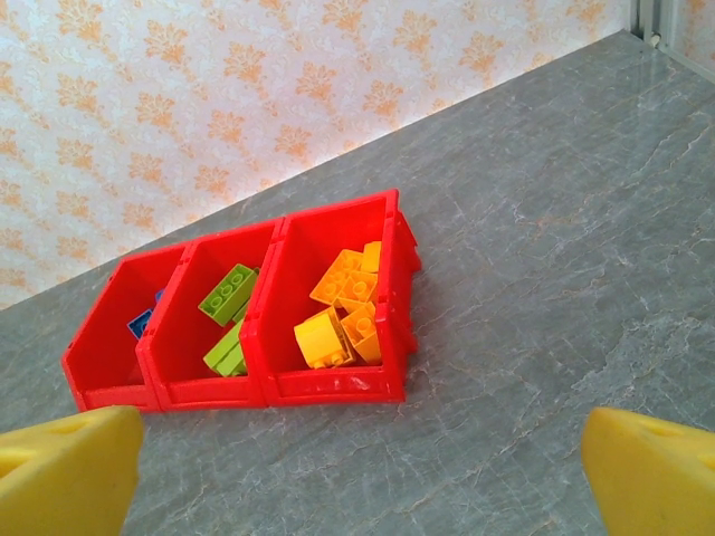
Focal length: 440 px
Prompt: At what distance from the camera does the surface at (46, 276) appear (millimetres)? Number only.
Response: 768

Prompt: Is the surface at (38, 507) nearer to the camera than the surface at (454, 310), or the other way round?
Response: surface at (38, 507)

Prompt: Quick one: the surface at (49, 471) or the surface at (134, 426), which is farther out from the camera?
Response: surface at (134, 426)

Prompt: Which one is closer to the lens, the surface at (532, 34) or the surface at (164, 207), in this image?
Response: surface at (532, 34)

